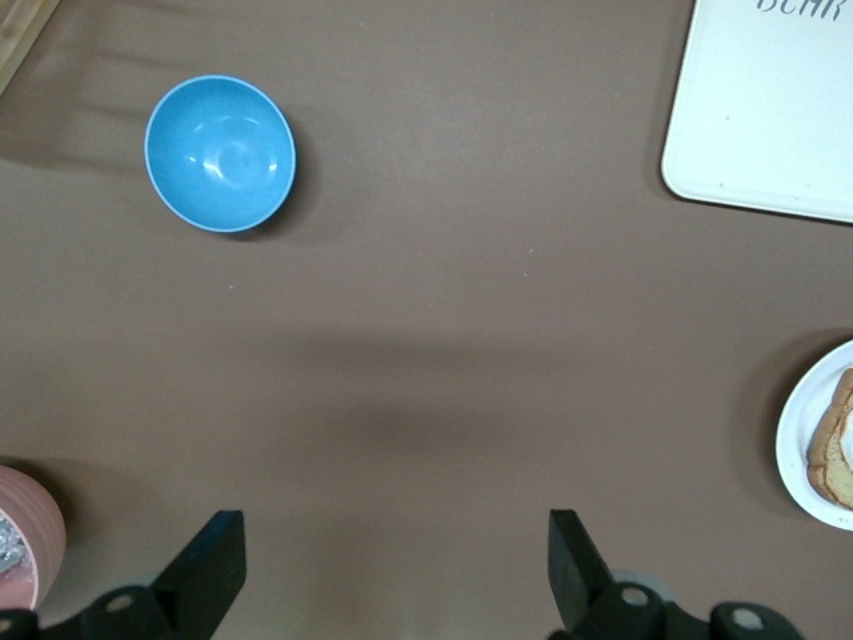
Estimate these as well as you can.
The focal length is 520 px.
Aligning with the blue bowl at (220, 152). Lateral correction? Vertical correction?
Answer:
Left by 19.3 centimeters, up by 19.9 centimeters.
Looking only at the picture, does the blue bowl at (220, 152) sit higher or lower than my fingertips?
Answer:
Higher.
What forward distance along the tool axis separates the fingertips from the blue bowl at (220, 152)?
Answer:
34.9 centimeters.
